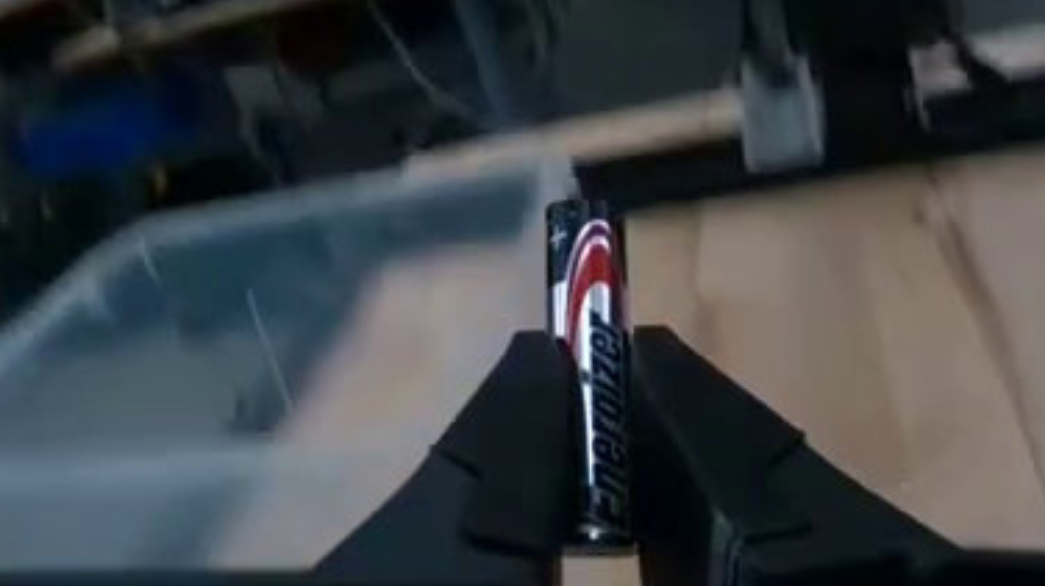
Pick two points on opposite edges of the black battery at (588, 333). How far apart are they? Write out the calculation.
True size ≈ 3.9 cm
Opposite edges: (587, 201), (592, 551)
Size in pixels = √((592 - 587)² + (551 - 201)²) = 350 px
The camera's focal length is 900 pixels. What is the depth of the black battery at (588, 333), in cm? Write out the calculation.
Distance = focal length · true size / size in pixels = 900 · 3.9 / 350 = 10.0 cm
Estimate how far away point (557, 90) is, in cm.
332.3
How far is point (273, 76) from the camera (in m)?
3.577
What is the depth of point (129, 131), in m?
2.925
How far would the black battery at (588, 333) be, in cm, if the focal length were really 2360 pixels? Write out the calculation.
Distance = focal length · true size / size in pixels = 2360 · 3.9 / 350 = 26.3 cm
